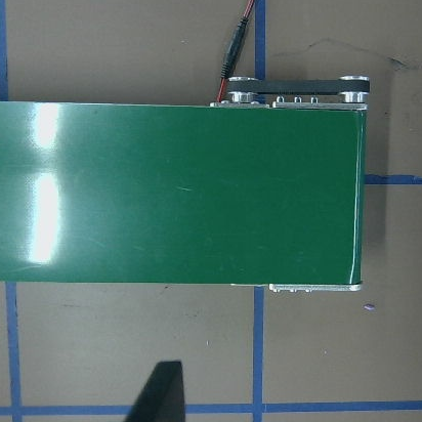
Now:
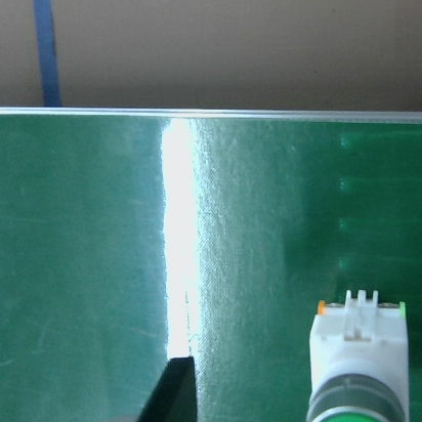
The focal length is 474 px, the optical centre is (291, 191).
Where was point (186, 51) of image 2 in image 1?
[85, 82]
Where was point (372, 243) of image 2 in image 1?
[175, 162]
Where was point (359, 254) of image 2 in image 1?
[169, 168]
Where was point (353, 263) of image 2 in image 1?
[167, 172]
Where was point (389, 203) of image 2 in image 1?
[181, 144]
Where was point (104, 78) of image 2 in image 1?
[36, 95]
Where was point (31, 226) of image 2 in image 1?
[1, 162]
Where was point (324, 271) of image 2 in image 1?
[154, 177]
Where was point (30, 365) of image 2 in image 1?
out of view
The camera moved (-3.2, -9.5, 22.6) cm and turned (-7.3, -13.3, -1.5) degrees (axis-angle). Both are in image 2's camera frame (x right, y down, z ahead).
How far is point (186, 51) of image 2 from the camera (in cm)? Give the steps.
In image 1: (85, 82)
Lens distortion: small
Corrected for the turn = (85, 82) rotated by (7.3, 13.3, 1.5) degrees = (204, 22)
Shift in y = 22 - 51 = -29 px
Pixels from centre = 22 - 191 = -169 px
Depth = (focal length × move down - pixels from centre × move ahead) / shift = (474 × (-9.5) - (-169) × 22.6) / (-29) = (-4503 - (-3819.4)) / (-29) = -683.6 / (-29) = 23.6 cm
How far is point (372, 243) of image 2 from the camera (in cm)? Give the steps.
In image 1: (175, 162)
Lens distortion: small
Corrected for the turn = (175, 162) rotated by (7.3, 13.3, 1.5) degrees = (288, 100)
Shift in y = 100 - 243 = -143 px
Pixels from centre = 100 - 191 = -91 px
Depth = (focal length × move down - pixels from centre × move ahead) / shift = (474 × (-9.5) - (-91) × 22.6) / (-143) = (-4503 - (-2056.6)) / (-143) = -2446.4 / (-143) = 17.1 cm
